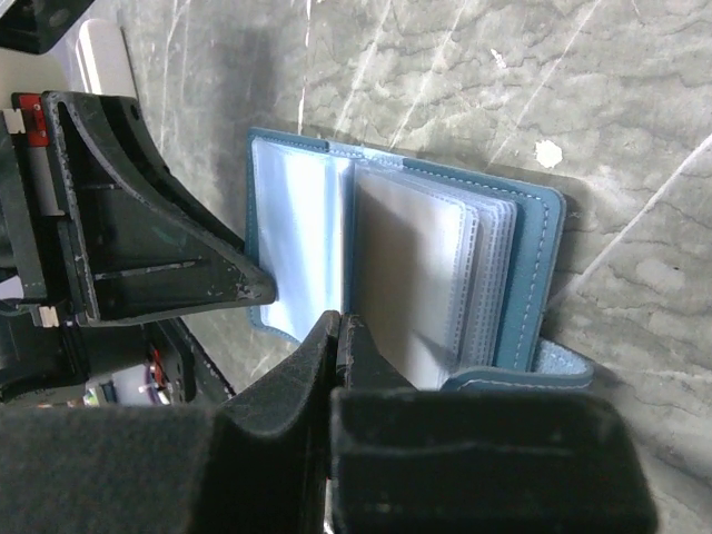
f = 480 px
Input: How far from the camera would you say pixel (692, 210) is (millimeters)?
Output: ~101 millimeters
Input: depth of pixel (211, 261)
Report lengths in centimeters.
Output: ~22.7 centimeters
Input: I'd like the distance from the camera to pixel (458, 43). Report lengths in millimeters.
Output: ~138 millimeters
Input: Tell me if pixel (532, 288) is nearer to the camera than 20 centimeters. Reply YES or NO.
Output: YES
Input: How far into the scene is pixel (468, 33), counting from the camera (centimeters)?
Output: ~13.5 centimeters
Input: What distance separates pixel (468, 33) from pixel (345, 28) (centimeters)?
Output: ~5.8 centimeters
